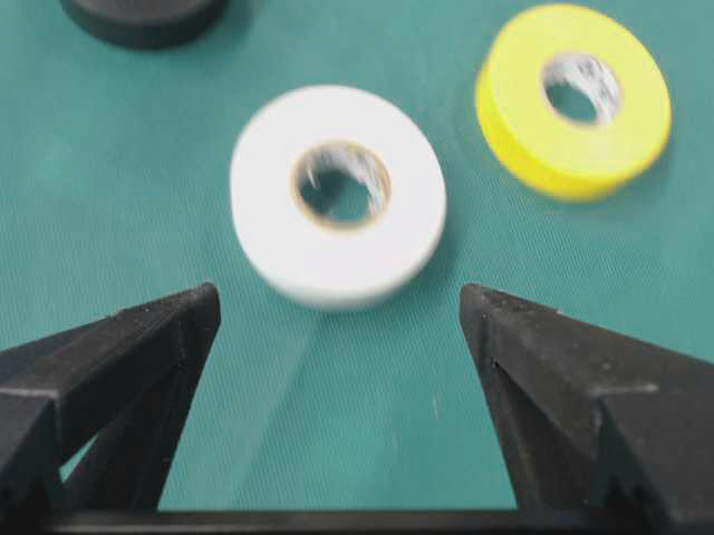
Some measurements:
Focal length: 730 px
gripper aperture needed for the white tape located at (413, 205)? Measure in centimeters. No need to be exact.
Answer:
Best guess: 8 centimeters.
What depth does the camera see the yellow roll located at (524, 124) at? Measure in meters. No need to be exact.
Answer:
Approximately 0.28 meters.
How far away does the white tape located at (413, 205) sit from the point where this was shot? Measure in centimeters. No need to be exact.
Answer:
Its depth is about 26 centimeters.
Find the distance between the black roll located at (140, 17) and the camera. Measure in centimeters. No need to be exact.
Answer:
The black roll located at (140, 17) sits about 27 centimeters away.
